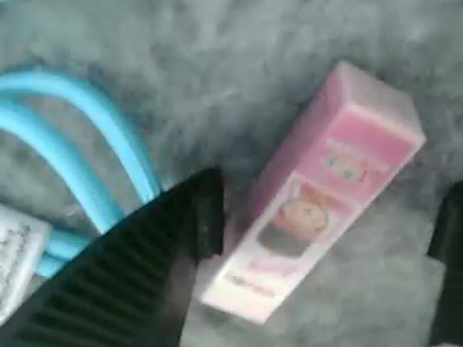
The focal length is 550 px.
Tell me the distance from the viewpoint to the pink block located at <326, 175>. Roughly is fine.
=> Depth: 10 cm.
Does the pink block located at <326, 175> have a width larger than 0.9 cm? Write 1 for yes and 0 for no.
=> 1
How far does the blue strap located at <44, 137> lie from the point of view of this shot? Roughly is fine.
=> Depth: 11 cm.
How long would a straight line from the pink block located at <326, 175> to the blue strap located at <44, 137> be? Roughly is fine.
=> 6 cm or so.
